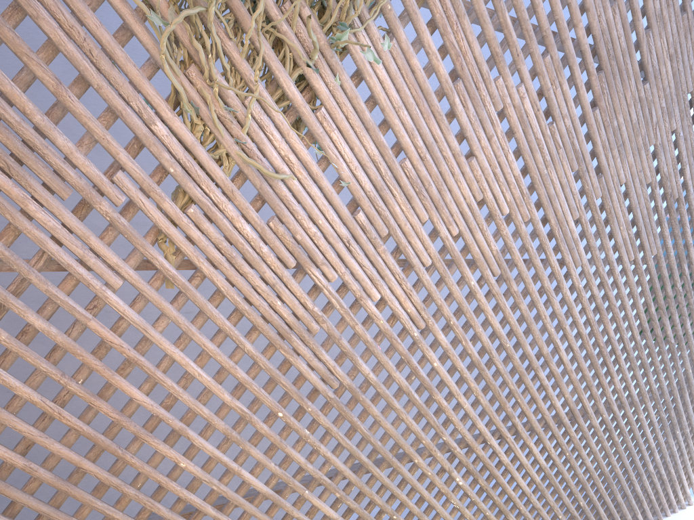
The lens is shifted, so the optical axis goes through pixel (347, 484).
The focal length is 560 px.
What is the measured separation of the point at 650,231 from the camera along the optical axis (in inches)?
105

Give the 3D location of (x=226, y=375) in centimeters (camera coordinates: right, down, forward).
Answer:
(-37, -34, 174)

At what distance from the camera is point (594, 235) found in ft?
8.38

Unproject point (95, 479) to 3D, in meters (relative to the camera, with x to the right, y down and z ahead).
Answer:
(-1.35, -0.02, 2.99)

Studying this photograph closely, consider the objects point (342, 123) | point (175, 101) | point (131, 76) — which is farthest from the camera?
point (342, 123)

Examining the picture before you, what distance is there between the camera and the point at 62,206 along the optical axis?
4.25 ft

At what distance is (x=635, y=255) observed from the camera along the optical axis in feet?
8.79

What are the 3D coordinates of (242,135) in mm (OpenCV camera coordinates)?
(-274, -917, 1467)

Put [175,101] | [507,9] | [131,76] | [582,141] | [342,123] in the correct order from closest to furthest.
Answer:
[131,76] < [175,101] < [342,123] < [507,9] < [582,141]

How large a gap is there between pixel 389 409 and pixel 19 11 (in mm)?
1492

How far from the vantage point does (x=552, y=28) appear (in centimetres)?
334

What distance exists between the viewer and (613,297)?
2678 millimetres

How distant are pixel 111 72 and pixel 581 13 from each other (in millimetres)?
1805

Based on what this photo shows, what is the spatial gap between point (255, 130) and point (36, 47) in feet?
5.01

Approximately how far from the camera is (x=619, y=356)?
289cm

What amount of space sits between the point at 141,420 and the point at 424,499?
160 cm

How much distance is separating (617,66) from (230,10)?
165 cm

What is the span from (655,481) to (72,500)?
356 cm

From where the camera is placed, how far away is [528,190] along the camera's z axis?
2214 millimetres

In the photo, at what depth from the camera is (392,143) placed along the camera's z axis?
123 inches

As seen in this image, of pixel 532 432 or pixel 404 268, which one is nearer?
pixel 404 268

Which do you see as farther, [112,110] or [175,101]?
[175,101]
